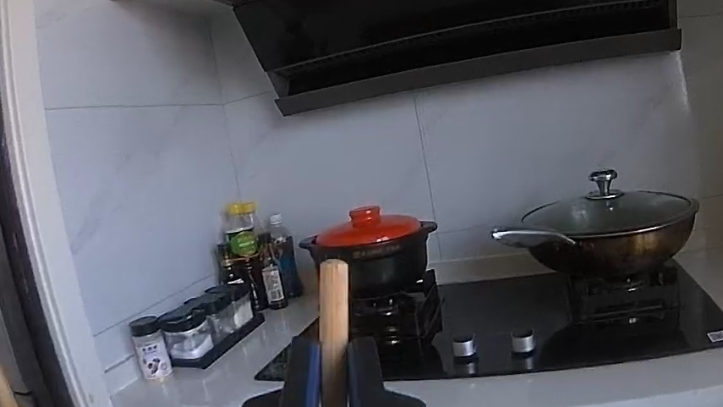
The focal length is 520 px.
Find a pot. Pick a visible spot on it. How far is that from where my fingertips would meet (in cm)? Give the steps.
Where the fingertips would meet: at (335, 356), depth ~ 12.9 cm
Pot: at (382, 252), depth ~ 87.2 cm
Ahead = object depth - fingertip depth = 87.2 - 12.9 = 74.3 cm
Right of the fingertips ~ 8.5 cm
Down from the fingertips ~ 3.1 cm
Total distance = sqrt(ahead**2 + right**2 + down**2) = sqrt(74.3**2 + 8.5**2 + 3.1**2) = 74.8 cm
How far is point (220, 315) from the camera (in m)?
1.001
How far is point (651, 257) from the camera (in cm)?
67.6
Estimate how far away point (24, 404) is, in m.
0.855
